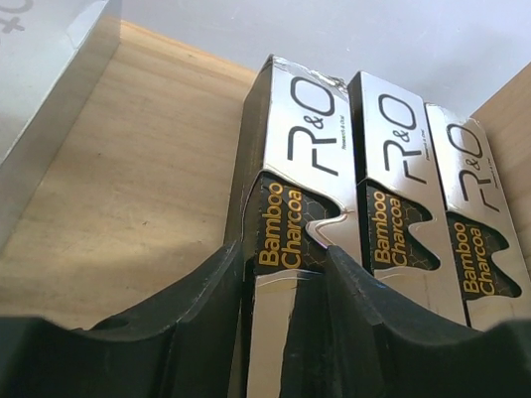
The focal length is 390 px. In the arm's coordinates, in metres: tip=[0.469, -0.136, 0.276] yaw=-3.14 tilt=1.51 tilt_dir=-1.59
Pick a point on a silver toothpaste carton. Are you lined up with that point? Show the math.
Silver toothpaste carton: pixel (494, 279)
Going straight down, the gripper lands at: (283, 253)
Offset right in the picture ≈ 0.107 m
Offset up in the picture ≈ 0.009 m, after correcting for the viewing angle (in raw pixels, the point is below the landing spot)
Picture right, in the arm's axes = (cos(yaw), sin(yaw)) = (cos(-3.14), sin(-3.14)) = (-1.000, -0.002)
Picture up, in the arm's axes = (-sin(yaw), cos(yaw)) = (0.002, -1.000)
Move = offset right * picture right + offset up * picture up = 0.107 * (-1.000, -0.002) + 0.009 * (0.002, -1.000) = (-0.107, -0.009) m
Target = tip + move = (0.469, -0.136) + (-0.107, -0.009) = (0.362, -0.145) m
Distance to move = sqrt((-0.107)^2 + (-0.009)^2) = 0.107 m
Lined up (within 0.02 m)? 0.107 >= 0.02, so no
